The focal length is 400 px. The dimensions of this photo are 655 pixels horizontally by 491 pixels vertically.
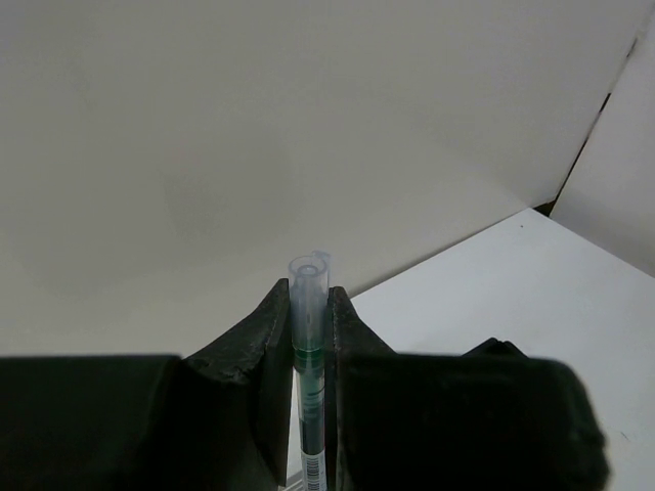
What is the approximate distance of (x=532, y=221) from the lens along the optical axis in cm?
68.2

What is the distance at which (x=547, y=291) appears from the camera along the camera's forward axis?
0.56 metres

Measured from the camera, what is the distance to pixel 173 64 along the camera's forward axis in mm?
233

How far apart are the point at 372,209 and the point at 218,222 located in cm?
18.0

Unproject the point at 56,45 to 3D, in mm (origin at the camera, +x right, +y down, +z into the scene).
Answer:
(-134, -101, 196)

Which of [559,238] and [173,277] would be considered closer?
[173,277]

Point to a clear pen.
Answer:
[309, 353]

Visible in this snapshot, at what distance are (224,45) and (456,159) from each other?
319mm

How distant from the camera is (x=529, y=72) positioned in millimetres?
456

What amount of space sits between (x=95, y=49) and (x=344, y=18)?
6.38 inches

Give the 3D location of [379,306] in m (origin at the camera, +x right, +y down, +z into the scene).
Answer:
(0.065, 0.073, 0.511)

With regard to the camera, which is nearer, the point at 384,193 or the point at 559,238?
the point at 384,193

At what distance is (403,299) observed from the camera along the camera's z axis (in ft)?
1.72

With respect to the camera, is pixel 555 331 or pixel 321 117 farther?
pixel 555 331

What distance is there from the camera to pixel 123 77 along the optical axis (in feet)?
0.73

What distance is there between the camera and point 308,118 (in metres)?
0.31

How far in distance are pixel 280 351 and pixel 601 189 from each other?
0.75 meters

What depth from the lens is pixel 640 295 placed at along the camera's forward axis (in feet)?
1.84
